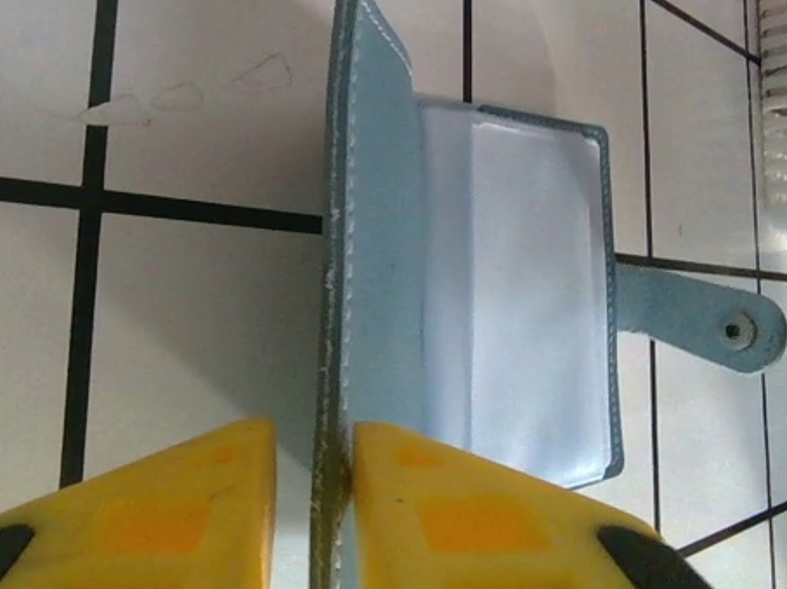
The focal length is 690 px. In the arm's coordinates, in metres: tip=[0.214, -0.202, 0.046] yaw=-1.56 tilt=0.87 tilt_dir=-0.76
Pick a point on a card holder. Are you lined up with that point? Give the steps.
Card holder: pixel (513, 288)
Spot straight below the gripper: (174, 414)
Offset right in the picture ≈ 0.071 m
Offset up in the picture ≈ 0.022 m
Picture right, in the arm's axes = (cos(yaw), sin(yaw)) = (cos(-1.56), sin(-1.56)) = (0.011, -1.000)
Picture up, in the arm's axes = (-sin(yaw), cos(yaw)) = (1.000, 0.011)
Move = offset right · picture right + offset up · picture up = 0.071 · (0.011, -1.000) + 0.022 · (1.000, 0.011) = (0.023, -0.071) m
Target = tip + move = (0.214, -0.202) + (0.023, -0.071) = (0.237, -0.273) m
Length of the move = √(0.023² + (-0.071)²) = 0.075 m
Lined up (within 0.02 m)? 0.075 ≥ 0.02, so no
